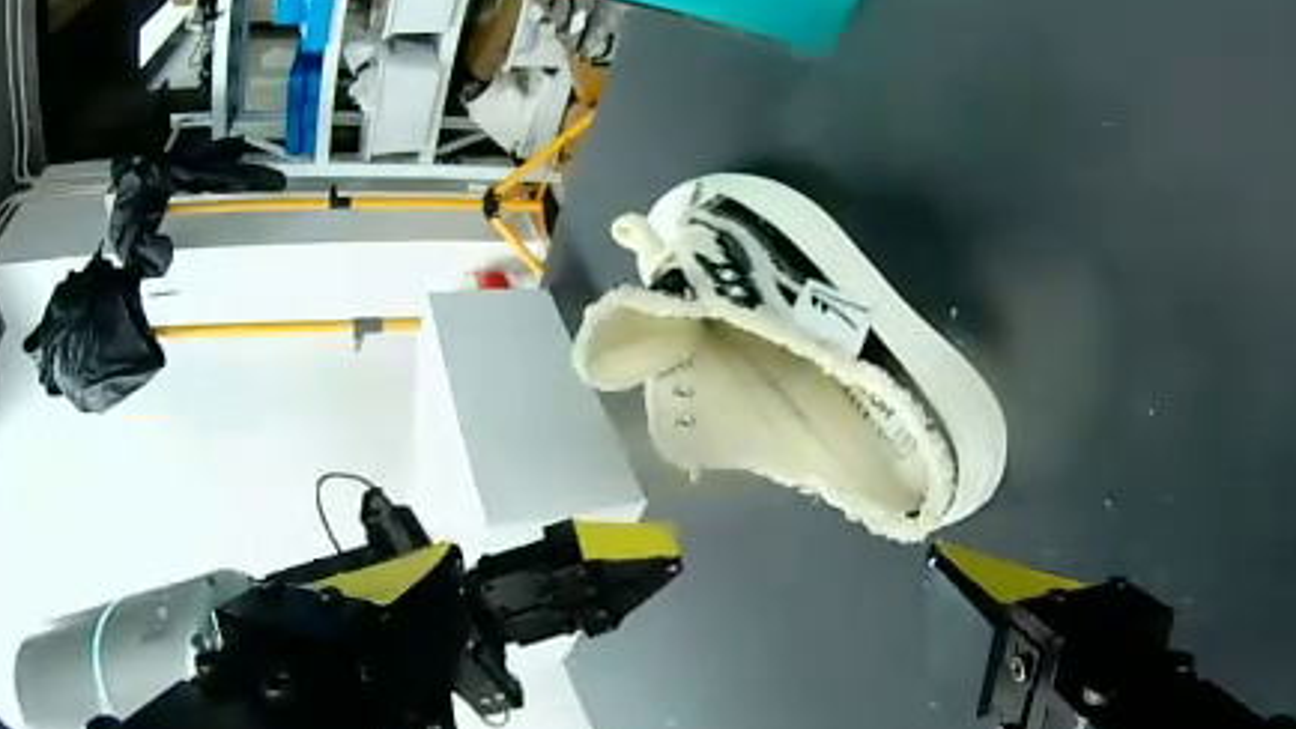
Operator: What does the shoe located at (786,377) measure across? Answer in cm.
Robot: The physical width of the shoe located at (786,377) comes out to 12.4 cm.
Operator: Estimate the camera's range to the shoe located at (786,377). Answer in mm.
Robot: Relative to the camera, the shoe located at (786,377) sits at a depth of 297 mm.
